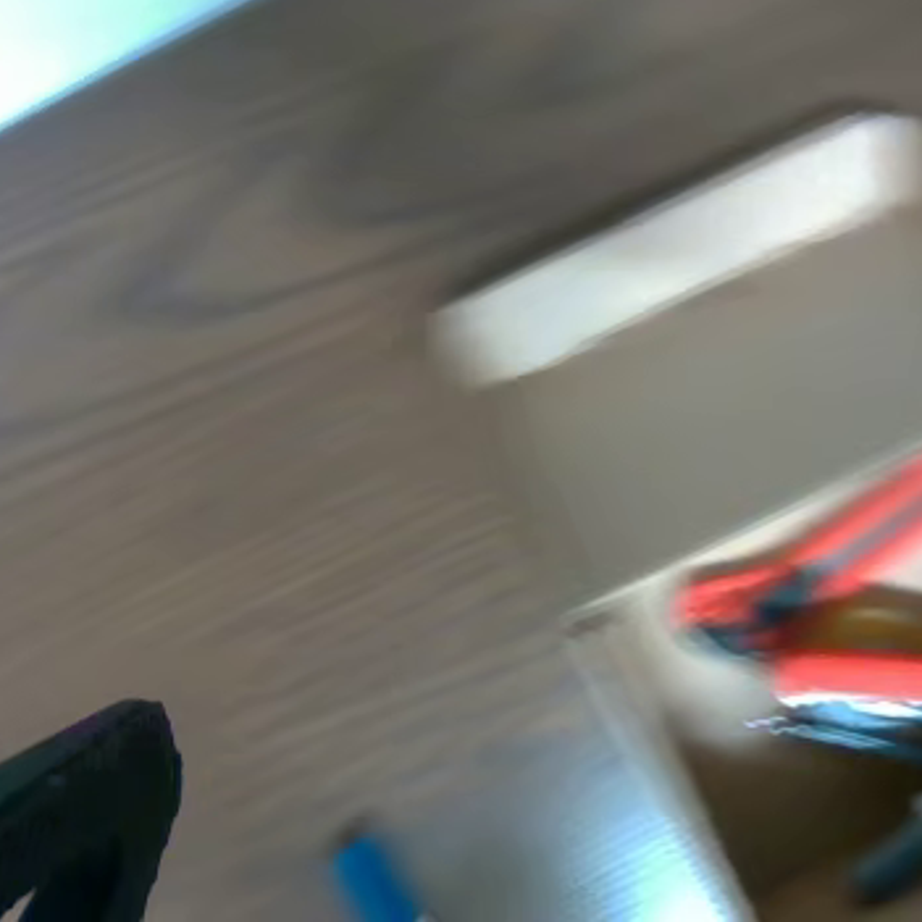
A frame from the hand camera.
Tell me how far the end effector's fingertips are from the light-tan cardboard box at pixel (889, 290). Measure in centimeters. 27.6
